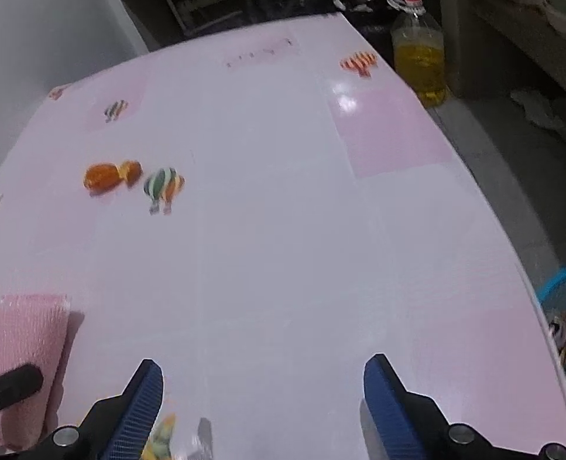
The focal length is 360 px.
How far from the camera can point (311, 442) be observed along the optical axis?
134 mm

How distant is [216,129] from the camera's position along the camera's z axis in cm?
30.1

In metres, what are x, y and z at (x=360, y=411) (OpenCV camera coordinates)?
(0.035, 0.076, 0.137)

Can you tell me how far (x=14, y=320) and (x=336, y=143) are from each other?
255mm

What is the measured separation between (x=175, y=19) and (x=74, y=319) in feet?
5.11

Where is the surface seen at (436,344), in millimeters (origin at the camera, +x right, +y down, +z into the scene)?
(71, 50, 148)

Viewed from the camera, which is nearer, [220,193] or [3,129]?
[220,193]

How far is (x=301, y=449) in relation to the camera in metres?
0.13

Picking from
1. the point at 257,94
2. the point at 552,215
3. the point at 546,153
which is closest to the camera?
the point at 257,94

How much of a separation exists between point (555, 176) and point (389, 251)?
87.6 centimetres

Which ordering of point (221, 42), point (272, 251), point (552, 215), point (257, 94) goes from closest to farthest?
point (272, 251), point (257, 94), point (221, 42), point (552, 215)

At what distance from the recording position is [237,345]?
0.17 metres

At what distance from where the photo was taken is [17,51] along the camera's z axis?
1.731ft

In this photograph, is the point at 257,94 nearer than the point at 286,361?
No

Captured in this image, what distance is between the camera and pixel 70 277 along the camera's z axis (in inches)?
9.39

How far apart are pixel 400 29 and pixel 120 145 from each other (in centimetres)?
90.3

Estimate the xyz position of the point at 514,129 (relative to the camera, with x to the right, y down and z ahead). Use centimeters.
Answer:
(67.7, -31.3, 86.5)

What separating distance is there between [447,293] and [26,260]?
1.105 ft

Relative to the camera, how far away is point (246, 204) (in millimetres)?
234

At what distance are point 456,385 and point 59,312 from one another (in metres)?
0.23

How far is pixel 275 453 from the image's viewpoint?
13.4 centimetres

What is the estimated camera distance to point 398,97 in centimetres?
26.8

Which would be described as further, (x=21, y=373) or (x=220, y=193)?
(x=220, y=193)
